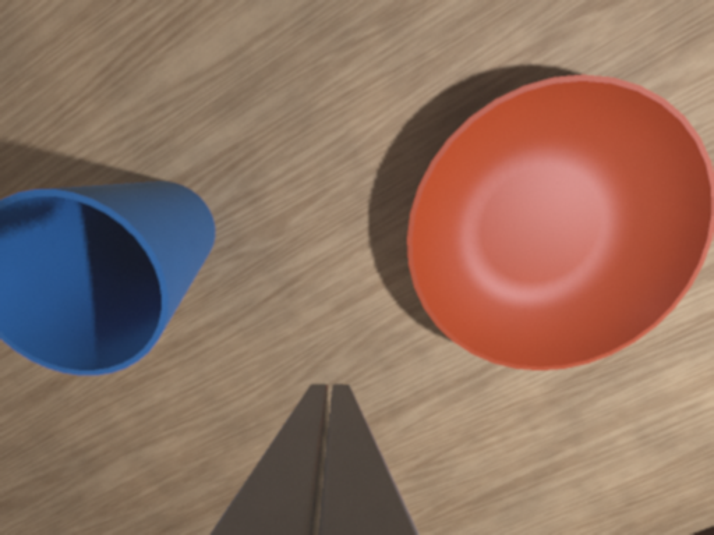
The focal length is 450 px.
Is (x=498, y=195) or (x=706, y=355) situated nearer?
(x=498, y=195)

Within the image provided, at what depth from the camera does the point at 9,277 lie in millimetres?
223

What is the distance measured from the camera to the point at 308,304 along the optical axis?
13.07 inches

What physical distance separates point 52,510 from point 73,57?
1.241ft

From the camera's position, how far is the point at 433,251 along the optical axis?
0.979ft

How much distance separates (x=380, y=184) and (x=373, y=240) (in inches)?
1.53

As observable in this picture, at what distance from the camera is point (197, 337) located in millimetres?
342

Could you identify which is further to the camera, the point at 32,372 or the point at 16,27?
the point at 32,372

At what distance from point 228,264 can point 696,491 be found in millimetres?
431

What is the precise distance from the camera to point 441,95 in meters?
0.284

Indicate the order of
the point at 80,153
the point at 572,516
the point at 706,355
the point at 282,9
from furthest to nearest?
the point at 572,516, the point at 706,355, the point at 80,153, the point at 282,9

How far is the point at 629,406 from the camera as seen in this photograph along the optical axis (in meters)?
0.357

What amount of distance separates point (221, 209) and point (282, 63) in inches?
4.05

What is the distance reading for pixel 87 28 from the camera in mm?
274

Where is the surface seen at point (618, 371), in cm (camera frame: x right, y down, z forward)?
(20.1, 8.0, 34.7)

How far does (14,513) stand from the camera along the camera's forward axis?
1.322ft

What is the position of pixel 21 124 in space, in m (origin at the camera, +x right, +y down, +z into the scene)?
(-0.217, -0.093, 0.293)
